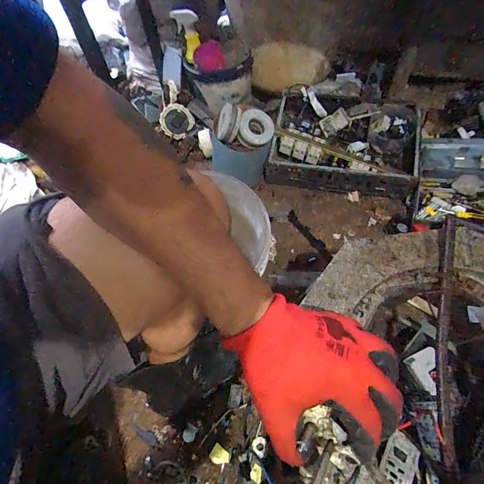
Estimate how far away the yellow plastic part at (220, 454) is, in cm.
57.0
